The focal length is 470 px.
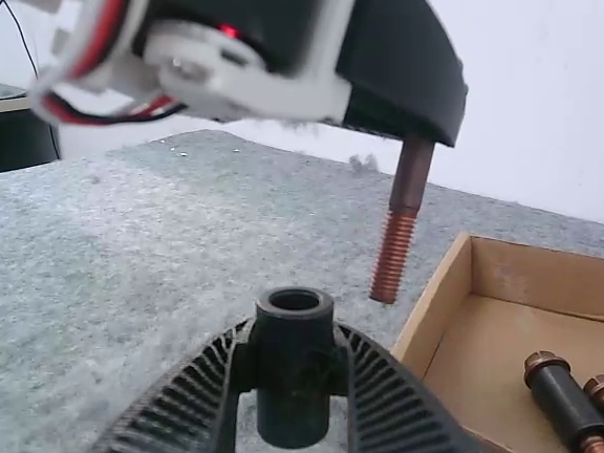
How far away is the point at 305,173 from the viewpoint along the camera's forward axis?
21.90 inches

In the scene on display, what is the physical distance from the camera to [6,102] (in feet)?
3.281

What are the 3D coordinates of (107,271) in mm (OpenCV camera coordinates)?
(-136, 31, 339)

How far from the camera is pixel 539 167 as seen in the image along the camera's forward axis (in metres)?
0.435

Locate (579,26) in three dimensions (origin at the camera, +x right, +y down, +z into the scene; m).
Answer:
(0.226, -0.163, 0.379)

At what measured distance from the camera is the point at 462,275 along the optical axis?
0.919 feet

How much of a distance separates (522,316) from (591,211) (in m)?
0.199

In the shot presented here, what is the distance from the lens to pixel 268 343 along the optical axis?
11.1 centimetres

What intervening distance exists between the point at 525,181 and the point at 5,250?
0.453 meters

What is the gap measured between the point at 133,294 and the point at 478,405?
21.7 cm

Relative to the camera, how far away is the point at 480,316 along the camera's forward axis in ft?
0.921

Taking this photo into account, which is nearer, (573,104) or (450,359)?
(450,359)

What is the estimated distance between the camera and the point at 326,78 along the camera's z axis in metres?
0.083

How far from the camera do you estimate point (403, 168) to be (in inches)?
5.40

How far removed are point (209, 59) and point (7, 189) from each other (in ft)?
1.734

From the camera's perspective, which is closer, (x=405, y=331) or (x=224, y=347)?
(x=224, y=347)

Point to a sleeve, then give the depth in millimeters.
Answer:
(294, 402), 113 millimeters

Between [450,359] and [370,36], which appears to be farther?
[450,359]
